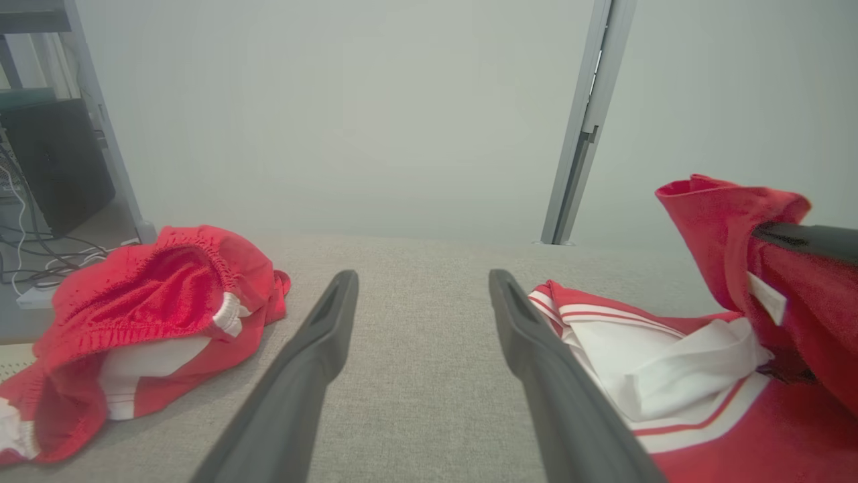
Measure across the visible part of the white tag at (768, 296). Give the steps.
True size ~ 3.0 cm
Edges: (749, 272), (783, 315)
Size in the image = sqrt((783 - 749)**2 + (315 - 272)**2) = 55 px
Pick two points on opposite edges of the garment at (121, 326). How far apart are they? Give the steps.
True size ~ 10.5 cm
Edges: (89, 267), (164, 406)
Size in the image = sqrt((164 - 89)**2 + (406 - 267)**2) = 158 px
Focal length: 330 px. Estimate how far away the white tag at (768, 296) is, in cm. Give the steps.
Distance from the camera = focal length * true size / size in the image = 330 * 3.0 / 55 = 18.0 cm
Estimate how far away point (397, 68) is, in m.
0.603
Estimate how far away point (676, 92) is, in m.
0.614
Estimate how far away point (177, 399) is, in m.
0.216
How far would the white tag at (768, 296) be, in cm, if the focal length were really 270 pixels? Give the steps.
Distance from the camera = focal length * true size / size in the image = 270 * 3.0 / 55 = 14.7 cm
